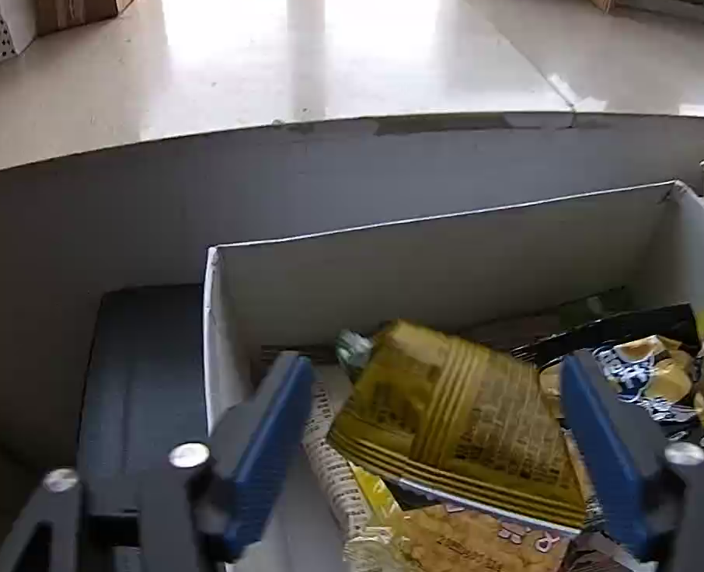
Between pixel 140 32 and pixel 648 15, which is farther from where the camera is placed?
pixel 648 15

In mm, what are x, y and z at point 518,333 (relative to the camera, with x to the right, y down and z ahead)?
(109, 33, 303)

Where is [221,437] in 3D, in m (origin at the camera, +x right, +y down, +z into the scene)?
(-0.026, 0.030, 0.089)

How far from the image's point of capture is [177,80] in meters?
0.330

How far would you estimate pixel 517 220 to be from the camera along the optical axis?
0.809 ft

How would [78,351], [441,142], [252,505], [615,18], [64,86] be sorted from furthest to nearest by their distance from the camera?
[615,18]
[78,351]
[64,86]
[441,142]
[252,505]

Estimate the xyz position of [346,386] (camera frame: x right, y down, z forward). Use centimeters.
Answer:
(-0.4, 5.6, 26.2)

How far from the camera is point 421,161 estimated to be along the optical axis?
30.9cm

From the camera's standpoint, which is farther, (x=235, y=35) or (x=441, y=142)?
(x=235, y=35)

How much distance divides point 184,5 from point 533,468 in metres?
0.574

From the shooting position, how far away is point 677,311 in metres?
0.205

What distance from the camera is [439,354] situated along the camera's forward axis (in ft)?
0.334

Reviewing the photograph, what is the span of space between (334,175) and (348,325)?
0.326 feet

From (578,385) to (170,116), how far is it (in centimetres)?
29.5

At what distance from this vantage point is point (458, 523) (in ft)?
0.580

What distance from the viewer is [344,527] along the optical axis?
210 mm

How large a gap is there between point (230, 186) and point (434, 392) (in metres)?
0.245

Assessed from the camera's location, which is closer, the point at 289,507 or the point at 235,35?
the point at 289,507

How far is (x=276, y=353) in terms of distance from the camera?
28.5 centimetres

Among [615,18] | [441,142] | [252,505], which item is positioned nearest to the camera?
[252,505]

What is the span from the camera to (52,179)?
0.913ft

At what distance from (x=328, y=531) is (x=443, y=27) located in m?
0.416

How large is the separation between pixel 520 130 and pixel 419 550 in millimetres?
264
